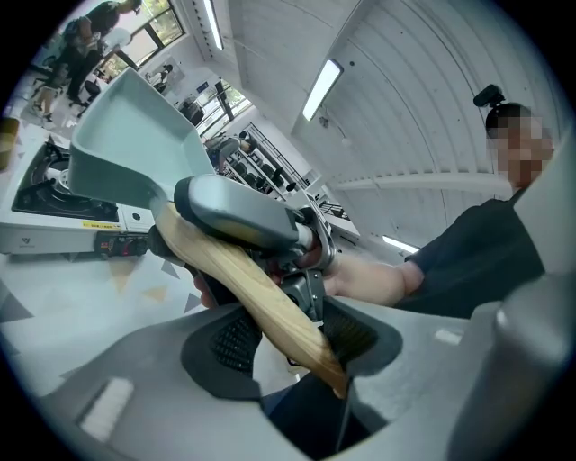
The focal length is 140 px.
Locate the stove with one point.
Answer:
(54,217)

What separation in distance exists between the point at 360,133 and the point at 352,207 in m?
2.306

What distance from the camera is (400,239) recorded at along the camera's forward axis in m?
2.816

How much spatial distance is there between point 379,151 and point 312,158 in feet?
6.109

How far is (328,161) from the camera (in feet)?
10.057

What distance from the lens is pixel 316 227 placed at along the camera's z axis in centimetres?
14.0

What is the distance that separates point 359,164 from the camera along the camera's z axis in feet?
7.490

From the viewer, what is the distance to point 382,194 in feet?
7.844

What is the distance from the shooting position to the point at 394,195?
2.100 meters

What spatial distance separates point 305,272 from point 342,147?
292.2 centimetres

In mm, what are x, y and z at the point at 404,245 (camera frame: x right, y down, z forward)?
(2167, 242, 2131)

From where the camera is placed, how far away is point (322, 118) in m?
1.618

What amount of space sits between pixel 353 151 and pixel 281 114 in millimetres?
2144

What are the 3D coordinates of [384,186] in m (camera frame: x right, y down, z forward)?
(1.565, -0.760, 1.928)

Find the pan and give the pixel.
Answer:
[136,136]

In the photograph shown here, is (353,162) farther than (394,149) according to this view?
Yes

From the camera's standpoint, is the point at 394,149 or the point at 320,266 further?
the point at 394,149

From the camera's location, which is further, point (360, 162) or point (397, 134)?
point (360, 162)

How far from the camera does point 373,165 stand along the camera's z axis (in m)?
2.021
